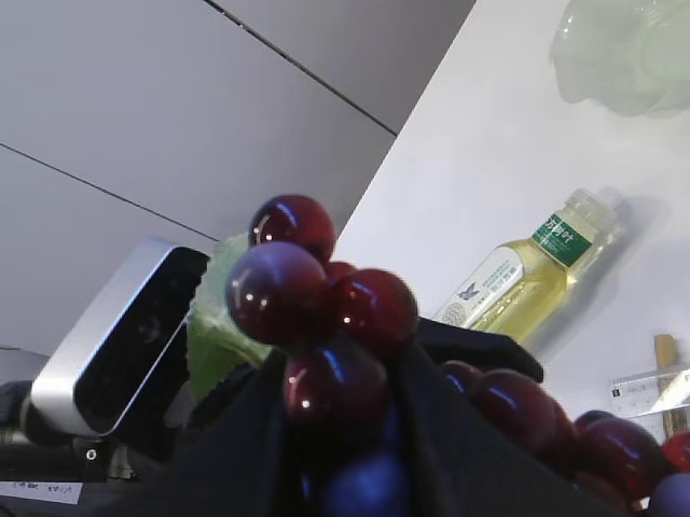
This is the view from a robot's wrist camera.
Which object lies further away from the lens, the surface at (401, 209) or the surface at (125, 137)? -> The surface at (125, 137).
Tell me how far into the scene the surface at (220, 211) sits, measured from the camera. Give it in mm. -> 1305 millimeters.
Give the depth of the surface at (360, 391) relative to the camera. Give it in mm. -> 88 millimeters.
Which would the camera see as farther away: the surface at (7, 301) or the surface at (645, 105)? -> The surface at (7, 301).
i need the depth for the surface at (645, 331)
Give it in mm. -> 412 millimeters.
